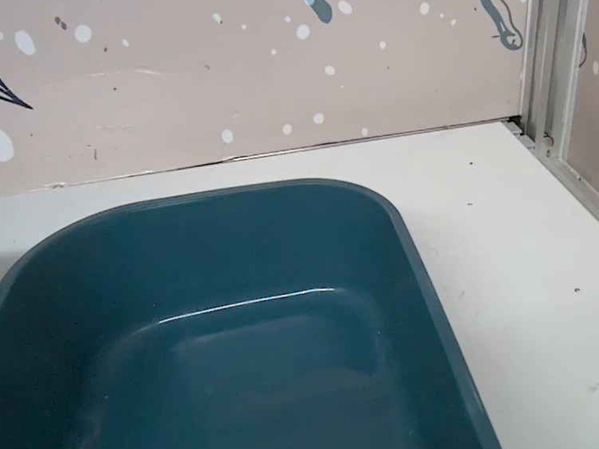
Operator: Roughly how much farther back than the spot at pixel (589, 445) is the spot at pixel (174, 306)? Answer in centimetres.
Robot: The spot at pixel (174, 306) is farther by 10.7 centimeters.
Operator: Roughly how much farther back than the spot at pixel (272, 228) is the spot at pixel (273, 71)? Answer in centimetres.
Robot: The spot at pixel (273, 71) is farther by 18.2 centimeters.
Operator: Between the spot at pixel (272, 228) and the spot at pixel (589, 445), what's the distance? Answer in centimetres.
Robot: My estimate is 18.7 centimeters.
